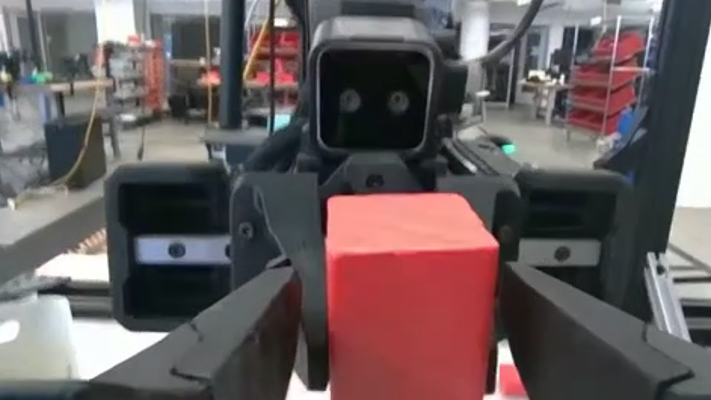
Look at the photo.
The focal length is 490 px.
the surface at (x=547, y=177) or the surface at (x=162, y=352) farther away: The surface at (x=547, y=177)
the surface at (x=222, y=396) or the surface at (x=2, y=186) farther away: The surface at (x=2, y=186)
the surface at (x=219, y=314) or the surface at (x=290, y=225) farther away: The surface at (x=290, y=225)
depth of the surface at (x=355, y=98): 18cm
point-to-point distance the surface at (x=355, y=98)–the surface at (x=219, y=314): 12cm
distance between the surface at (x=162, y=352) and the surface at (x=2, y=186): 459cm
